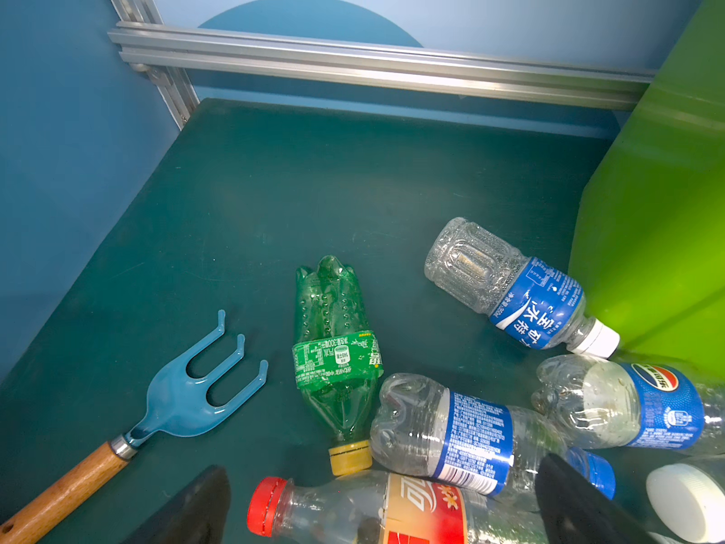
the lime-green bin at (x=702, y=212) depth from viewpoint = 16.2 cm
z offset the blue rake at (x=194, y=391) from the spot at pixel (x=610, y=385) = 5.9 cm
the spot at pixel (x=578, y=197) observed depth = 36.2 cm
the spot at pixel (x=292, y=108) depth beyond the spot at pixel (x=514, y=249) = 20.7 cm
